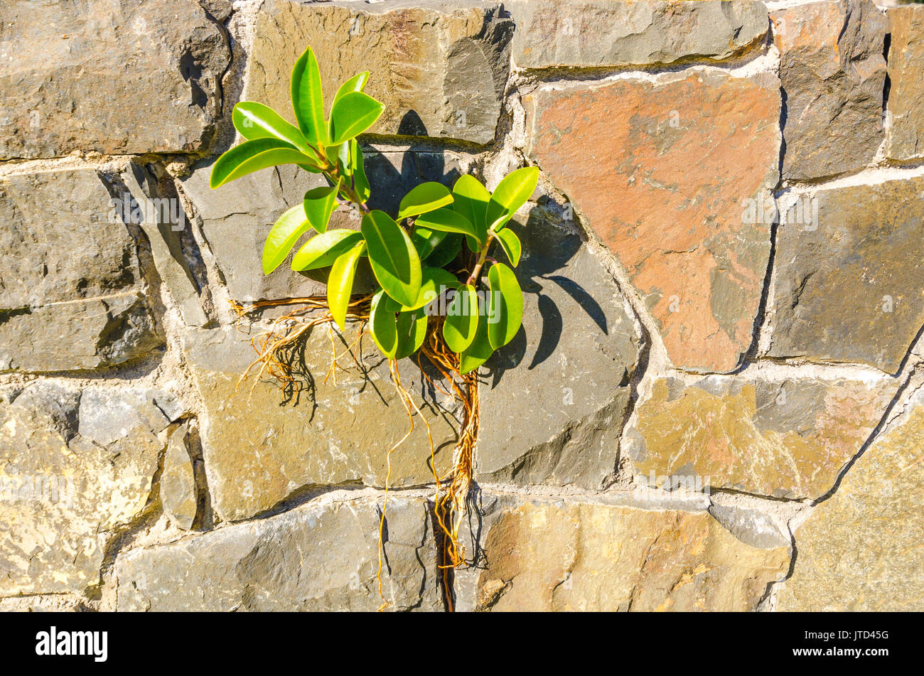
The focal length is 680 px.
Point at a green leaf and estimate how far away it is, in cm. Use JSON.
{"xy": [254, 159], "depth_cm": 52.2}
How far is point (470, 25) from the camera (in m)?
0.604
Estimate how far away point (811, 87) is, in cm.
61.7
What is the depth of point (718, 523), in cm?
66.9
